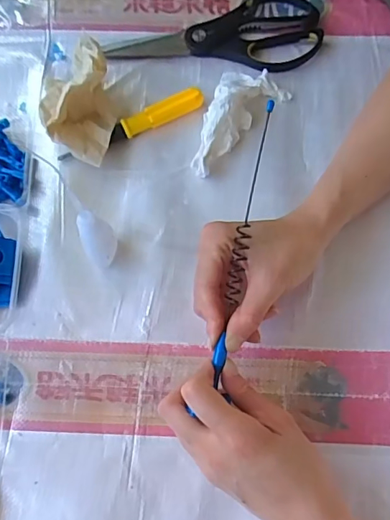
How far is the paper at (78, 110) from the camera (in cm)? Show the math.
Opposite edges: (88, 37), (88, 164)
Real span ≈ 11.4 cm
Span in pixels = 164 - 37 = 127 px
Focal length ≈ 470 px
Depth = focal length * real span / span in pixels = 470 * 11.4 / 127 = 42.2 cm
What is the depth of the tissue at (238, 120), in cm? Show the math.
Opposite edges: (196, 175), (286, 90)
Real span ≈ 11.4 cm
Span in pixels = sqrt((286 - 196)^2 + (175 - 90)^2) = 124 px
Depth = focal length * real span / span in pixels = 470 * 11.4 / 124 = 43.2 cm
